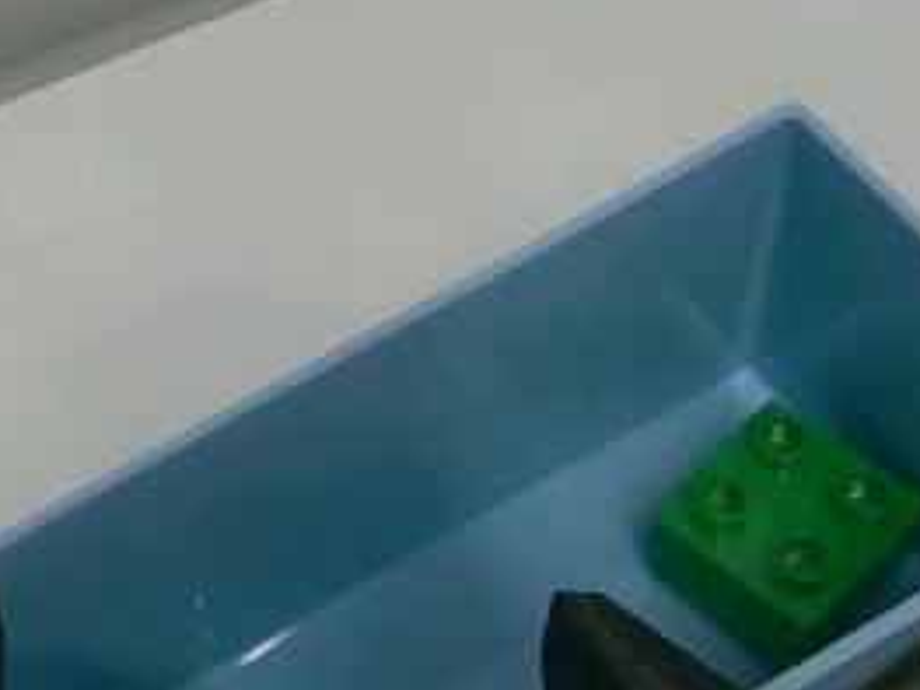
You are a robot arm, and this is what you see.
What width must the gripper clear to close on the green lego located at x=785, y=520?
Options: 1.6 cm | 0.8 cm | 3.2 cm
3.2 cm
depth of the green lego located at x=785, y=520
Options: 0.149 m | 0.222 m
0.222 m
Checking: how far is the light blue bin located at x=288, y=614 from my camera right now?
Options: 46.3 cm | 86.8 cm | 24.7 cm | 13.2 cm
24.7 cm
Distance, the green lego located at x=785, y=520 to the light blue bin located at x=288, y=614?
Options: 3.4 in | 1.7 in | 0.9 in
3.4 in
